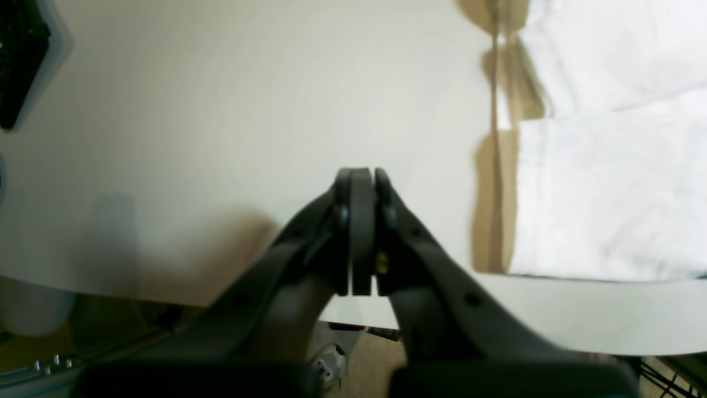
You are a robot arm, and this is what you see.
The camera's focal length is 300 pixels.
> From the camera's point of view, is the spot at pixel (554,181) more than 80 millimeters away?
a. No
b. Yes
b
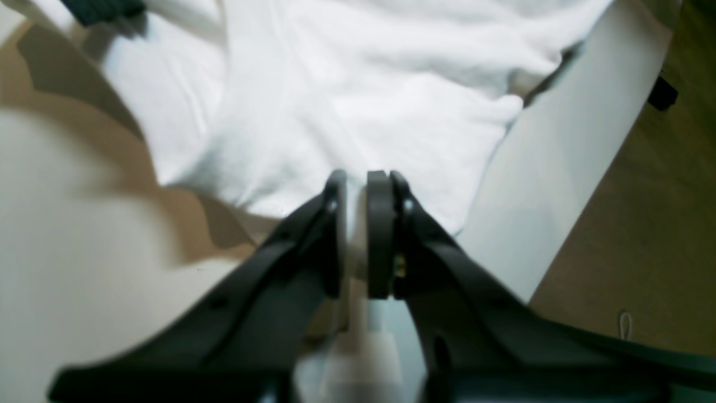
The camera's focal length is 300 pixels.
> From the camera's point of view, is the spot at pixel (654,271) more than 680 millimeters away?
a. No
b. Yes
b
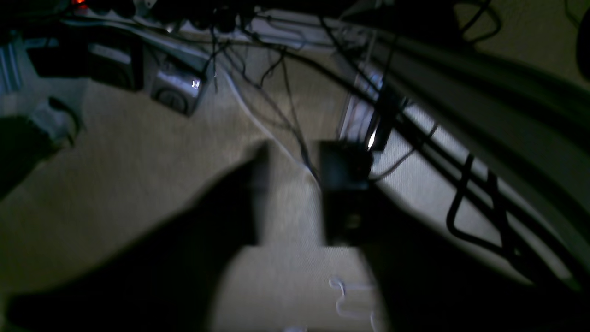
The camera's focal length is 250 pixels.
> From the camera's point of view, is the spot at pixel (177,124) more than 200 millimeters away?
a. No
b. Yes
b
